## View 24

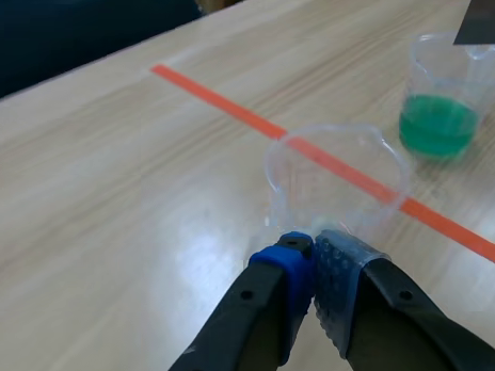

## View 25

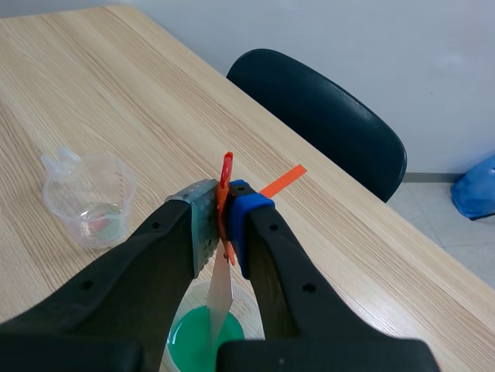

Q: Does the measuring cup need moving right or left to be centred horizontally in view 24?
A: Left
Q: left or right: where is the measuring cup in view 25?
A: Left
